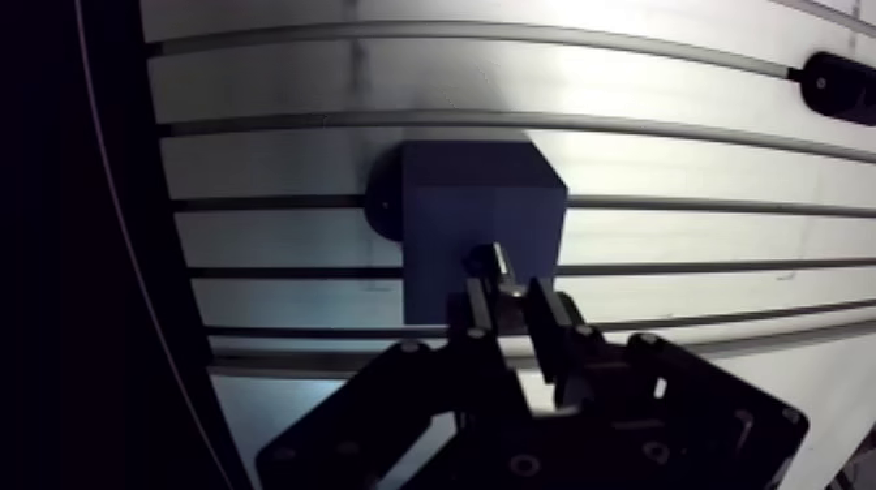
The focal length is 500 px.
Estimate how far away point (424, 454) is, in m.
0.39
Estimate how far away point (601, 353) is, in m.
0.12
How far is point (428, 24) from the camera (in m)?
0.25
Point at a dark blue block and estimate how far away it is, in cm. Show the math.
Location: (485, 193)
Edges: (403, 232), (560, 230)
Apparent size = √((560 − 403)² + (232 − 230)²) = 157 px
True size ≈ 7.3 cm
Depth = focal length × true size ÷ apparent size = 500 × 7.3 ÷ 157 = 23.2 cm
